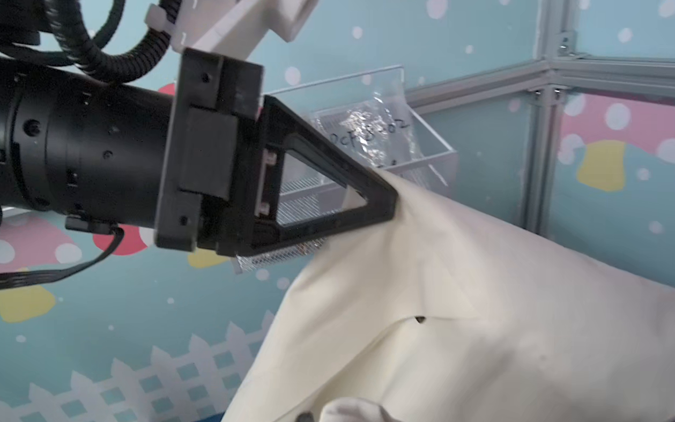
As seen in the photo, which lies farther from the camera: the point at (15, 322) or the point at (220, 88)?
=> point at (15, 322)
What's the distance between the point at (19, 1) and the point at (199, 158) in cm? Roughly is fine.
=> 8
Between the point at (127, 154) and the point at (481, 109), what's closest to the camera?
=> point at (127, 154)
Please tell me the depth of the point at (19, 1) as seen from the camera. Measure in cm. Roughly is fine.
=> 12
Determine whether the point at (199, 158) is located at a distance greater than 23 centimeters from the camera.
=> No.
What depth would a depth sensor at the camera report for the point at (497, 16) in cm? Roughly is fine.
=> 50
